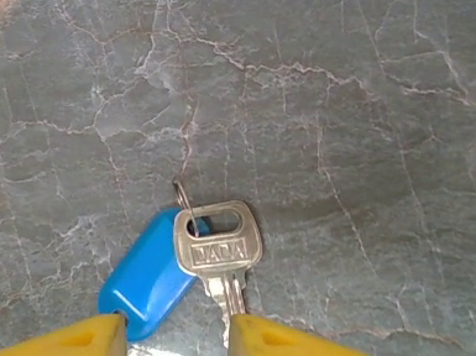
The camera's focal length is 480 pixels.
If this photo were rotated 180 degrees, would the blue tag seen at <147, 279> end up left of centre?
[A] yes
[B] no
B
For the blue tag seen at <147, 279> to be kept by the crop, which half of the frame should be trimmed off, right or left?
[A] left
[B] right
B
